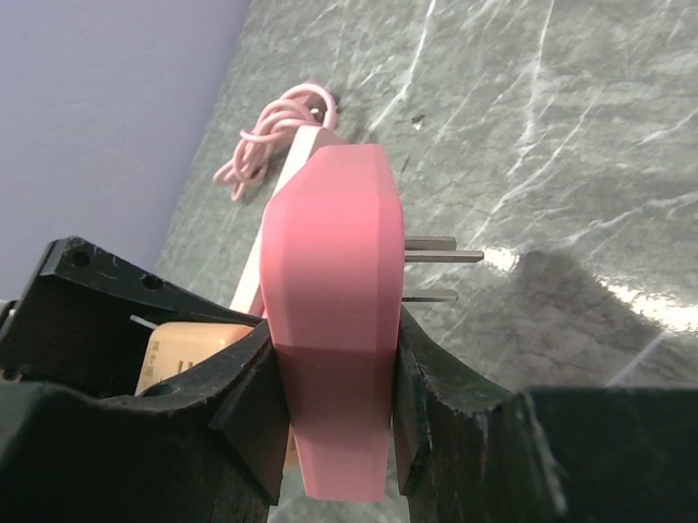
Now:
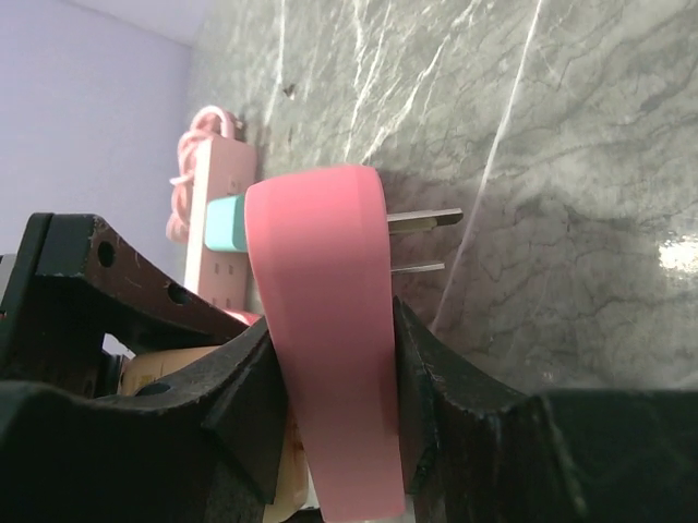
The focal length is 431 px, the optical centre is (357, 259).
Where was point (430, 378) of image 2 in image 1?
on the gripper
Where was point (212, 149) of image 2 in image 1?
[315, 141]
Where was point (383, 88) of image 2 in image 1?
[544, 203]
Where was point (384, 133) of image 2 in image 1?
[532, 246]
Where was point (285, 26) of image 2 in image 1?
[425, 42]
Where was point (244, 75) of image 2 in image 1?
[349, 53]
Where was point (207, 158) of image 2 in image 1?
[308, 147]
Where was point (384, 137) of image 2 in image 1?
[531, 250]
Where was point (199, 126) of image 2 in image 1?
[290, 97]
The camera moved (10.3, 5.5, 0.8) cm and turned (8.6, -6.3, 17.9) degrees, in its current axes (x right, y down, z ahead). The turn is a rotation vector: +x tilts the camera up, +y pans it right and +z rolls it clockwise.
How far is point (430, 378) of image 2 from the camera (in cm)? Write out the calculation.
In image 1: it moves with the camera, so can't triangulate
Depth by eye ≈ 8.2 cm
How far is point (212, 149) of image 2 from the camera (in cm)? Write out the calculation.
In image 1: (315, 141)
Lens distortion: small
With the camera's turn undone = (315, 141) rotated by (-8.6, 6.3, -17.9) degrees = (339, 219)
Parallax in x = 339 − 212 = 127 px
Pixels from centre = 339 − 357 = -18 px
Depth = (focal length × move right − pixels from centre × move ahead) ÷ parallax = (431 × 10.3 − (-18) × 0.8) ÷ 127 = (4439.3 − (-14.4)) ÷ 127 = 4453.7 ÷ 127 = 35.1 cm
